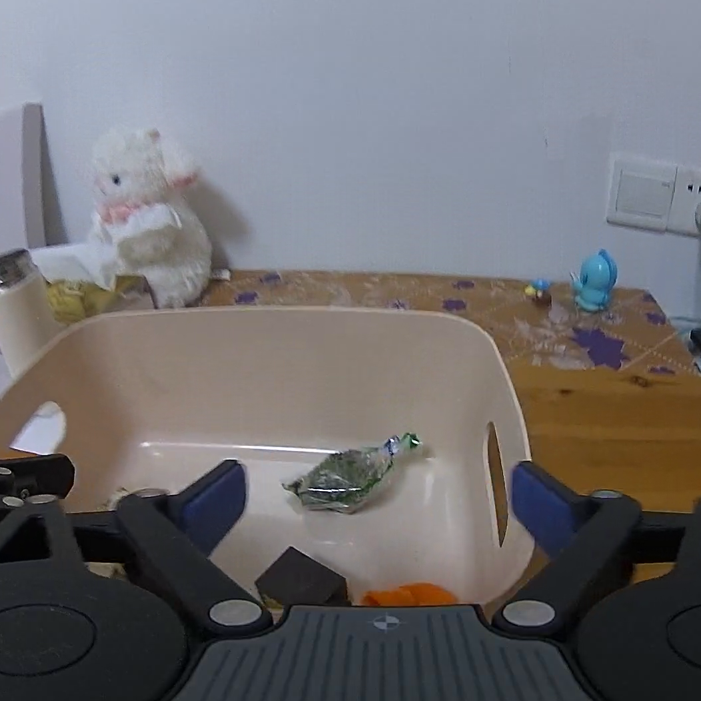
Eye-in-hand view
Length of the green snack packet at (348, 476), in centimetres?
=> I'd guess 8.8 cm.
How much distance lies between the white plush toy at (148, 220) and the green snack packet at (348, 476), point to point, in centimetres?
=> 38.8 cm
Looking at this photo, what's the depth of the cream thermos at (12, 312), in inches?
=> Its depth is about 13.7 in.
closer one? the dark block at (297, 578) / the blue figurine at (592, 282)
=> It's the dark block.
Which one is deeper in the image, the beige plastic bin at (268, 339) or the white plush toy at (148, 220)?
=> The white plush toy is further.
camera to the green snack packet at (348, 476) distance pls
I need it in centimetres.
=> I'd say 32.4 cm.
